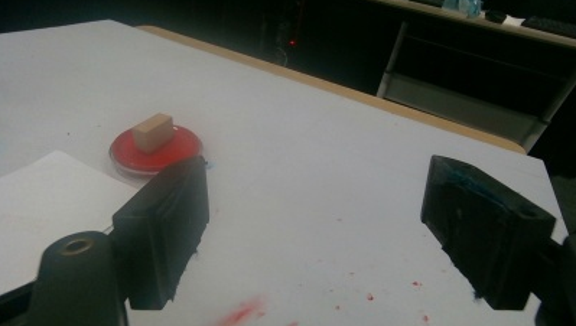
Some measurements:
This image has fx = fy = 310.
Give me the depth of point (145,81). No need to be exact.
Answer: Maybe 430 mm.
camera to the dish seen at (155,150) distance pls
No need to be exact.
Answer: It's roughly 281 mm from the lens.
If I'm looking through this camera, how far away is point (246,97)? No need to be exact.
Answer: It's 439 mm away.
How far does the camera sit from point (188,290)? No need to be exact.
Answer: Approximately 194 mm.
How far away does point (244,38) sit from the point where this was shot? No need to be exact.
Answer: Maybe 1686 mm.
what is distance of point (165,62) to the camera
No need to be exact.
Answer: Approximately 501 mm.
